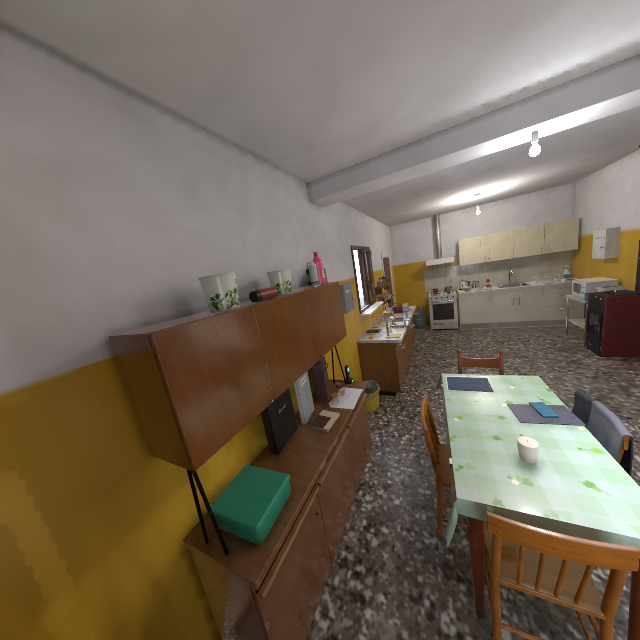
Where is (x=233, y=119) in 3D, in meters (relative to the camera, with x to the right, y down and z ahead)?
(-0.474, -1.098, 1.281)

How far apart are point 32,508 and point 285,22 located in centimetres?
180.9

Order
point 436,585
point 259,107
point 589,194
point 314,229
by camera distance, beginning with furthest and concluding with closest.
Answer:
1. point 589,194
2. point 314,229
3. point 436,585
4. point 259,107

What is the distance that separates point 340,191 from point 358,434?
2.238 metres

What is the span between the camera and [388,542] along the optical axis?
1.623 m

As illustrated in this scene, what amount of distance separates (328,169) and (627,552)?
8.768 ft

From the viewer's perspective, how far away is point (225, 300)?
3.600ft

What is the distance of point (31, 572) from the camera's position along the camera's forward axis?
700mm

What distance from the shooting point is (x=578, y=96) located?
1.446 m

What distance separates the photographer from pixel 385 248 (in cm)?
565.3

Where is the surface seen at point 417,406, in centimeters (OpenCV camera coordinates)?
(126.8, 112.5, 304.0)

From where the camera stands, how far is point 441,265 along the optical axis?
596.6 centimetres

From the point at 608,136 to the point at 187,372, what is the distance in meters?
4.461

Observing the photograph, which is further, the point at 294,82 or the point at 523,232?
the point at 523,232

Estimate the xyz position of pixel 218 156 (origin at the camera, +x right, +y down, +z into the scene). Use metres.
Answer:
(-0.609, -0.982, 1.404)

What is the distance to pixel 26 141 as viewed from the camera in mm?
742

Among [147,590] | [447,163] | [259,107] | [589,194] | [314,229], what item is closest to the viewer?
[147,590]

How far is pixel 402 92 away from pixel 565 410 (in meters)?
2.144

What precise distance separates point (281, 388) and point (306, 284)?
3.826 feet

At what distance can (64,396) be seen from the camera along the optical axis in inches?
30.77

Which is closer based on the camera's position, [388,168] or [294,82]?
[294,82]

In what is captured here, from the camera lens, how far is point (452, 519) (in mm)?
1078

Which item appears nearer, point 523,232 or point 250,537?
point 250,537
